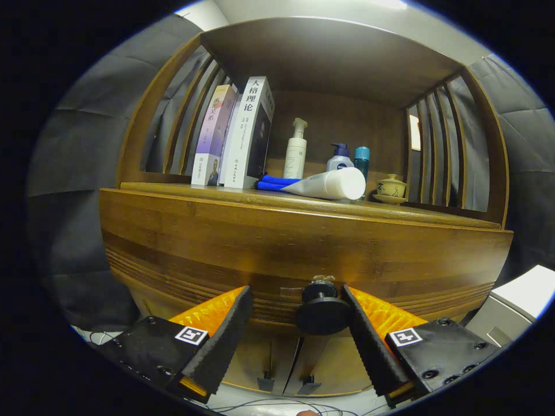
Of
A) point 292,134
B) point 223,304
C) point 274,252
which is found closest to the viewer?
point 223,304

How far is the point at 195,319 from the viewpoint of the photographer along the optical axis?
87mm

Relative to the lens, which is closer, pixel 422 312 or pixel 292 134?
pixel 422 312

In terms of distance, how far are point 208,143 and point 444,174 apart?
475 millimetres

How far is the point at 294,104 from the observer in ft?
1.63

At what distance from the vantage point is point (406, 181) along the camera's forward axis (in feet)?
1.49

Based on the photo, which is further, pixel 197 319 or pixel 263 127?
pixel 263 127

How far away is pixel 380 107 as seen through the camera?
0.46 metres

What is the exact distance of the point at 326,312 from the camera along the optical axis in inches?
4.07

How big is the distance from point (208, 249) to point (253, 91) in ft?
1.11

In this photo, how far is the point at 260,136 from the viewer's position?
37.7 centimetres

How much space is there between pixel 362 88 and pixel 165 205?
0.58 meters

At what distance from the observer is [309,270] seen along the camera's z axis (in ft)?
0.43

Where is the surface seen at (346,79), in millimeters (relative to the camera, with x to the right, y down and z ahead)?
(169, -412, 379)

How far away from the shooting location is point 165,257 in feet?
0.50

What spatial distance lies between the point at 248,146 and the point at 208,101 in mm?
181

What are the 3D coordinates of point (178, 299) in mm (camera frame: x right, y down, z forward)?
(-105, 103, 153)
